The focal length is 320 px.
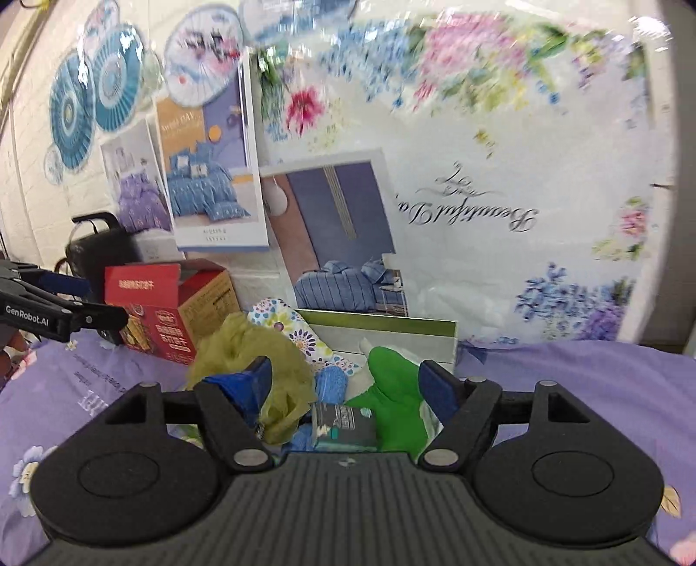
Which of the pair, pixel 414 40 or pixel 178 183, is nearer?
pixel 414 40

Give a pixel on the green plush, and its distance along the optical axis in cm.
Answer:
(392, 392), 31.3 cm

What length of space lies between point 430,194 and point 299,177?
0.491 ft

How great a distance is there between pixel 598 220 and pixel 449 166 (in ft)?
0.588

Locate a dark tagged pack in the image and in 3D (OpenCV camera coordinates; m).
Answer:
(344, 422), at (-0.004, 0.127, 0.279)

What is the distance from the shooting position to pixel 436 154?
307 mm

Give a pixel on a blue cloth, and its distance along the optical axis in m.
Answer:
(333, 385), 0.329 m

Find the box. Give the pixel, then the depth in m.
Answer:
(379, 325), 0.392 m

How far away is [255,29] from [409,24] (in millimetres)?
197

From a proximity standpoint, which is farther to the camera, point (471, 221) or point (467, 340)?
point (467, 340)

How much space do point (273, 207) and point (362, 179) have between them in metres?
0.143

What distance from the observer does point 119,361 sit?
47.5 cm

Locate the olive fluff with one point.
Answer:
(257, 348)

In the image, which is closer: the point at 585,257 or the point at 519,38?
the point at 519,38

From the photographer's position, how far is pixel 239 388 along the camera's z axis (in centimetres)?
9.7

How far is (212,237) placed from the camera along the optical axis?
0.457m

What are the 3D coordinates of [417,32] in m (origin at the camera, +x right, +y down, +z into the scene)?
(0.070, -0.257, 0.254)

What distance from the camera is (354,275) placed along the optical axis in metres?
0.418

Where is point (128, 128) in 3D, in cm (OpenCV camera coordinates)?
(-39.8, -28.1, 43.8)

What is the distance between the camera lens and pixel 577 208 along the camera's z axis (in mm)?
275

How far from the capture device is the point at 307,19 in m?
0.285

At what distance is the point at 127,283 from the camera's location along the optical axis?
442mm
